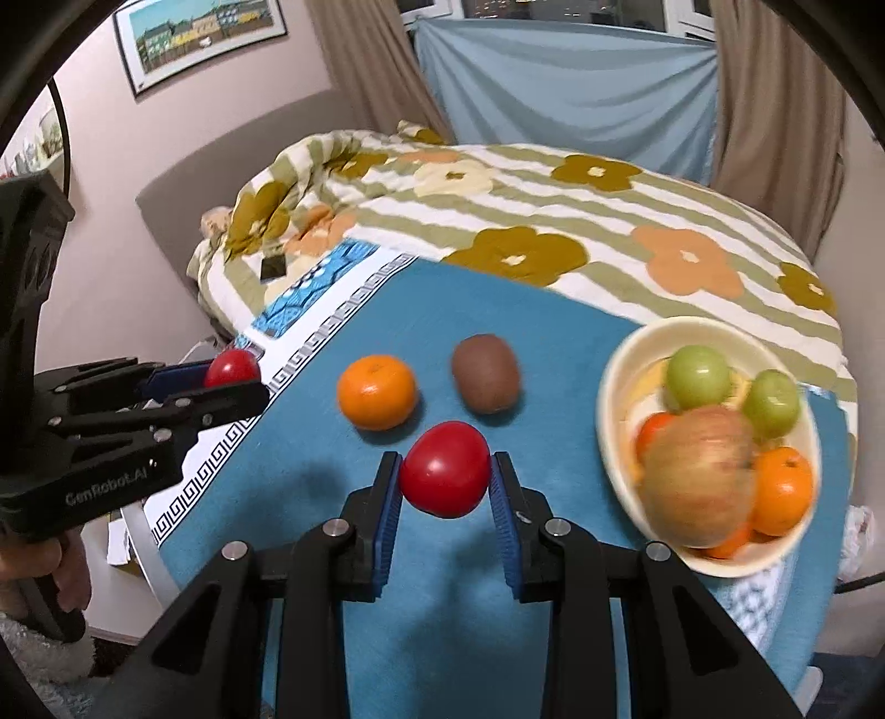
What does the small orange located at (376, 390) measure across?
5.8 centimeters
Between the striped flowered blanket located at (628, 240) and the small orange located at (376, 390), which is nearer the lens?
the small orange
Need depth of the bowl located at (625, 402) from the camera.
21.8 centimeters
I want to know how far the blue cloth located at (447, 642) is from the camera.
15.6 centimeters
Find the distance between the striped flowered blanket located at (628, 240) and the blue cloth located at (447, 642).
77.4 centimeters
